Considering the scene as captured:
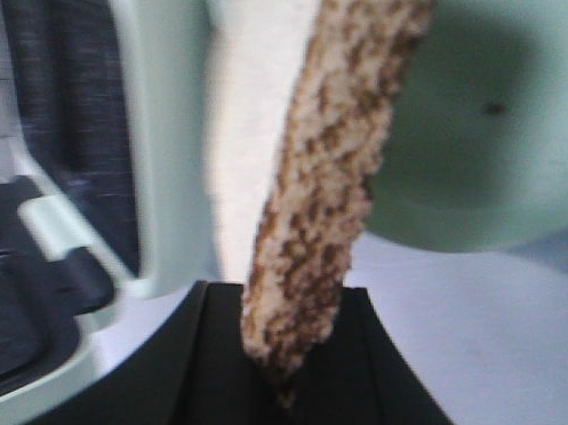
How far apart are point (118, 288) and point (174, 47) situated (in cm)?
13.3

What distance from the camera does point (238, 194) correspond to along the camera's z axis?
21.2cm

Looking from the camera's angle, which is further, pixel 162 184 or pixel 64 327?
pixel 64 327

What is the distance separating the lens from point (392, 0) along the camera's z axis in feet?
0.224

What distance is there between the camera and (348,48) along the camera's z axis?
70 mm

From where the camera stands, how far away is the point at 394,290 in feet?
0.706

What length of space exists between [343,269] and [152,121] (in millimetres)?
159

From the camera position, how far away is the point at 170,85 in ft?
0.732

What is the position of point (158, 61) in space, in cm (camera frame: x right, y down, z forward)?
(-4.9, -5.9, 21.6)

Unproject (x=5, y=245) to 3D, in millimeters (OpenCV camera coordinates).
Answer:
(-165, 19, 335)

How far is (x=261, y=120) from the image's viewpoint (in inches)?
7.74

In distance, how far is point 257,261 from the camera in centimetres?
8.6

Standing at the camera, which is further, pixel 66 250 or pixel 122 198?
pixel 66 250

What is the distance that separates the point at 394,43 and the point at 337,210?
24 mm

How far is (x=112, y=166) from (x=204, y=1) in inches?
3.79

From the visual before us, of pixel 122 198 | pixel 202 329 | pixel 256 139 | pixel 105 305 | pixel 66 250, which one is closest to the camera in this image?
pixel 202 329

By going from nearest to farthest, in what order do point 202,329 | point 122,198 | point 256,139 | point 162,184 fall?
point 202,329, point 256,139, point 162,184, point 122,198

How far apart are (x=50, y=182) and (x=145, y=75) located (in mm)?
200

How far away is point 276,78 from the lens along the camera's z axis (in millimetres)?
187

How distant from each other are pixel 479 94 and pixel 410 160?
3.2 centimetres

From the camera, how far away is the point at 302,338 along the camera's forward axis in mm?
89

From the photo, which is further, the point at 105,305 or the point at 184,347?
the point at 105,305

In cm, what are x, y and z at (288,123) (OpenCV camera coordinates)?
(0.1, -1.2, 7.7)
